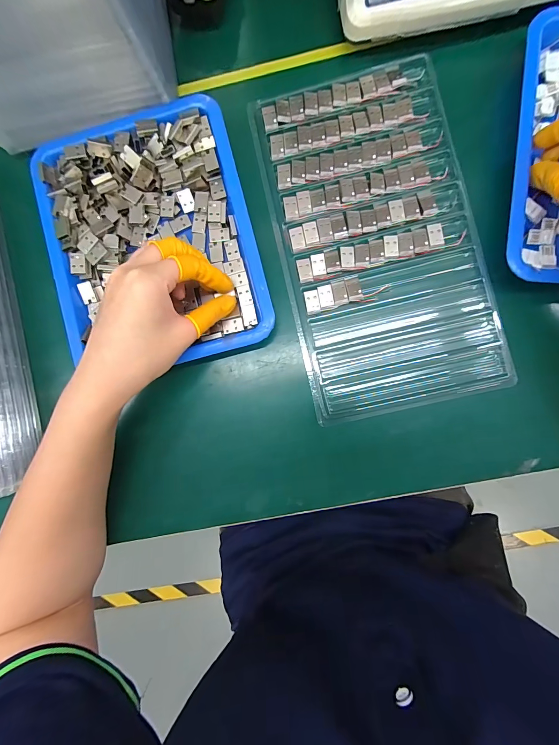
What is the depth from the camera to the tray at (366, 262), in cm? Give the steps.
Edge pixels: (338, 78), (418, 406)
Real size across the view ≈ 28.8 cm
Size in the image = √((418 - 338)² + (406 - 78)²) = 338 px
Focal length ≈ 320 px
Depth = focal length · real size / size in the image = 320 · 28.8 / 338 = 27.3 cm
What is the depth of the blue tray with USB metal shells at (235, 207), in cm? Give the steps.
Edge pixels: (117, 119), (181, 364)
Real size across the view ≈ 22.1 cm
Size in the image = √((181 - 117)² + (364 - 119)²) = 253 px
Depth = focal length · real size / size in the image = 320 · 22.1 / 253 = 28.0 cm
